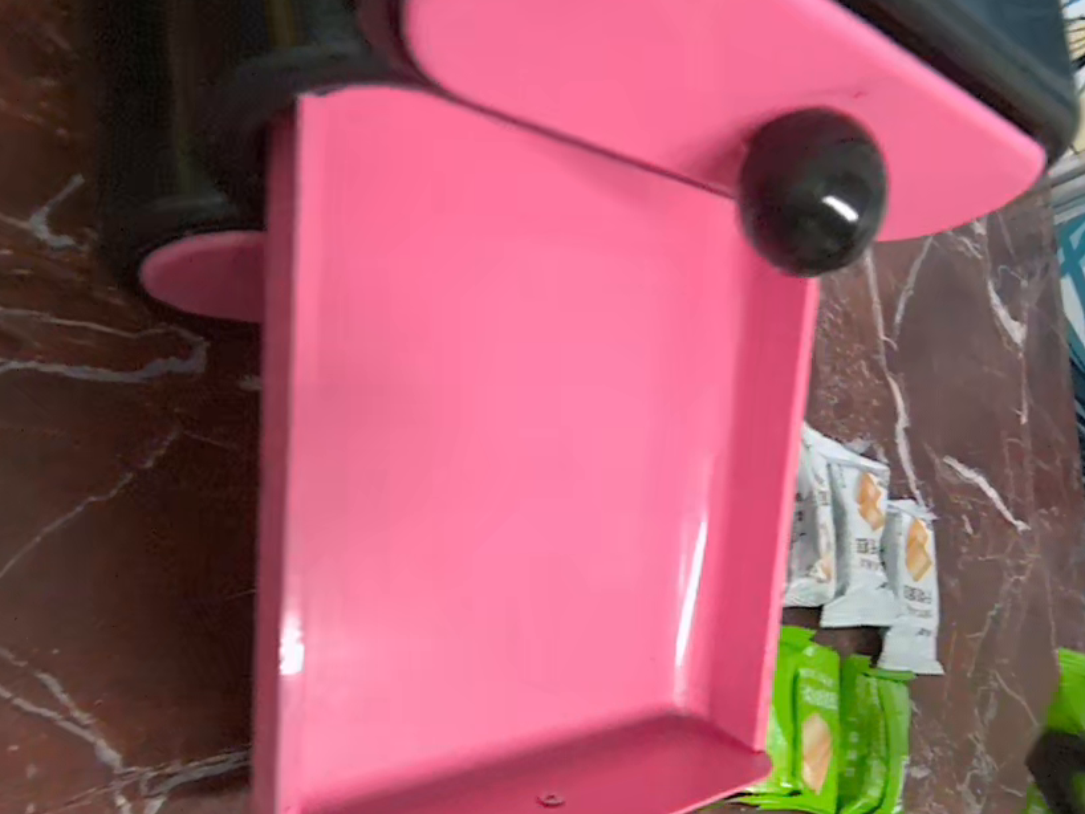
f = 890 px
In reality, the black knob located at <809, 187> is 29 mm wide.
